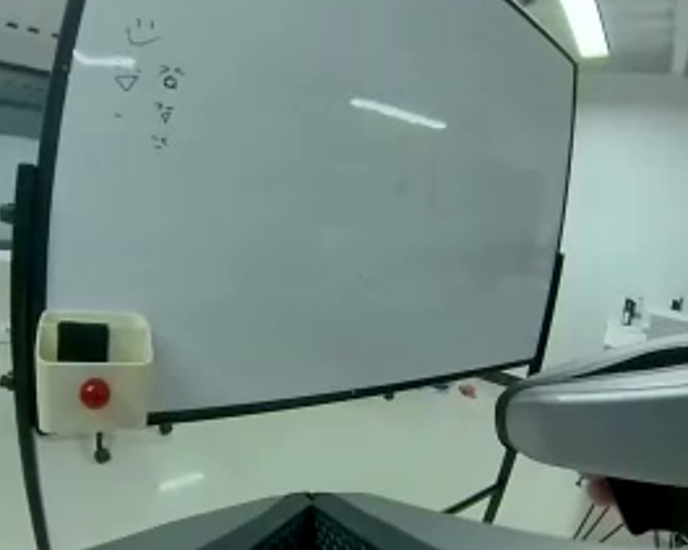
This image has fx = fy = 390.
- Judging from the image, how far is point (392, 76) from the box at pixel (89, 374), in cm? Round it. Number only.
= 62
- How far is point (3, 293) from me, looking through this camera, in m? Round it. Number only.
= 2.67
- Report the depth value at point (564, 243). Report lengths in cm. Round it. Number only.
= 310
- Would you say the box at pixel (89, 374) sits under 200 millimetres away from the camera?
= No.
